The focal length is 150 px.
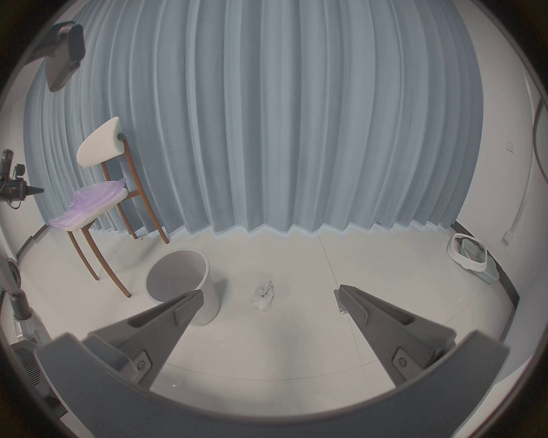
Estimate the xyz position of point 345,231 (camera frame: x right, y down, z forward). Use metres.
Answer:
(0.494, 0.086, 0.939)

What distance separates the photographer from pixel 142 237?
0.895 metres

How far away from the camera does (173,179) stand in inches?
28.01

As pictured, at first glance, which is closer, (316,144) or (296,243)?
(316,144)

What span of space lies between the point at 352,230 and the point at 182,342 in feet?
3.662

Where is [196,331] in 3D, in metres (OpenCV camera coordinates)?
(-0.291, 0.427, 0.439)

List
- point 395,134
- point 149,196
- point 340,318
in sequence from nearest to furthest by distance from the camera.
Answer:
point 340,318, point 395,134, point 149,196

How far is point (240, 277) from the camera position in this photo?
0.671m

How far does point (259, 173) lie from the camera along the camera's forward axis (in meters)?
0.794

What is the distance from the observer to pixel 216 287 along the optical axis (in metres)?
0.619

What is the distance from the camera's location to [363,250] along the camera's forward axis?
78.7 cm

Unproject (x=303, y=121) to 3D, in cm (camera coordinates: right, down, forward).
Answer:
(14.8, -47.5, 63.5)

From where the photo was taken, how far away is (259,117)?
2.096 feet

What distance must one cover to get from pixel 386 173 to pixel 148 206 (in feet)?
4.616

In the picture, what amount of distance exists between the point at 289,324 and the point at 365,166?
869mm

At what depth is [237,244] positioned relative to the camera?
86.2 cm

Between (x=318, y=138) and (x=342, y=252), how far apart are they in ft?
2.056

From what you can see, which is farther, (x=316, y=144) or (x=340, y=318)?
(x=316, y=144)

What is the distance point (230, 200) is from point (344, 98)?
849 millimetres

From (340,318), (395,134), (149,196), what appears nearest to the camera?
(340,318)

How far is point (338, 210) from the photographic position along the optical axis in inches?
35.17

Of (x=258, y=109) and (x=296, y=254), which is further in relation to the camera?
(x=296, y=254)

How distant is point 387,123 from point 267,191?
791mm
